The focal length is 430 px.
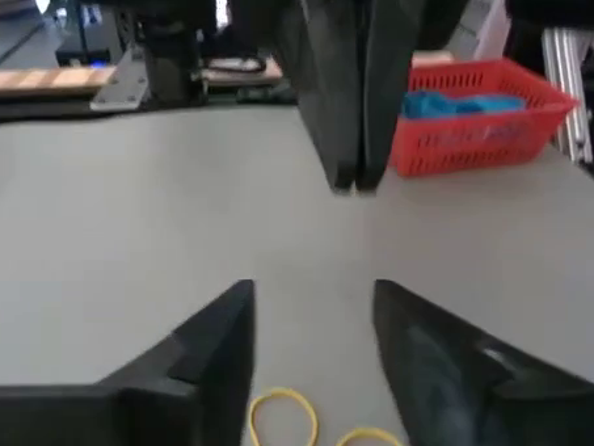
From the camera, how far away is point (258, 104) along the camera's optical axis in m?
0.45

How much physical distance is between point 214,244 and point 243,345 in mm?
208

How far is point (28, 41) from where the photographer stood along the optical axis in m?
3.23

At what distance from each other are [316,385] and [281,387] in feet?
0.06

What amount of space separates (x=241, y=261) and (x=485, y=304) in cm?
15.0

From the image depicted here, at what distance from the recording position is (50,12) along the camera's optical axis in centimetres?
364.9

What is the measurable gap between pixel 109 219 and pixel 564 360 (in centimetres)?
29.8

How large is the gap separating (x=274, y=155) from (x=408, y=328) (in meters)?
0.31

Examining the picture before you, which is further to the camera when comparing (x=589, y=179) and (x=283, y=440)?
(x=589, y=179)

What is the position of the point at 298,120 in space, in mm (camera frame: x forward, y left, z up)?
(427, -1, 103)

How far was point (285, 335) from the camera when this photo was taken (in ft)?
0.77

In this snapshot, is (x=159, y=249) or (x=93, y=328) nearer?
(x=93, y=328)

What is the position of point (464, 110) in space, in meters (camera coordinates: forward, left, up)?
(0.365, -0.141, 0.094)

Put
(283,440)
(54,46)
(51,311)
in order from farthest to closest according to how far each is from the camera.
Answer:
(54,46)
(51,311)
(283,440)

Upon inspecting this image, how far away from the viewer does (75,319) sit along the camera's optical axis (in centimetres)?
23.7

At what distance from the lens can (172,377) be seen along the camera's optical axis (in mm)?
59

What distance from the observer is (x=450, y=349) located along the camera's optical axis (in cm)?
7.0

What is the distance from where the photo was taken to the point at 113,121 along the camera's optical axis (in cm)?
42.5

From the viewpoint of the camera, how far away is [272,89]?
1.478 feet

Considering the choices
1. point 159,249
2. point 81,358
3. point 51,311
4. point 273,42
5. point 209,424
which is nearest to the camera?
point 209,424

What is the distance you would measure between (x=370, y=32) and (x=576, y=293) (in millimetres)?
238

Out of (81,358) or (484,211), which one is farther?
(484,211)

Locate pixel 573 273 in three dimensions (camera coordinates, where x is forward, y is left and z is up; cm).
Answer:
(27.3, -17.3, -3.2)
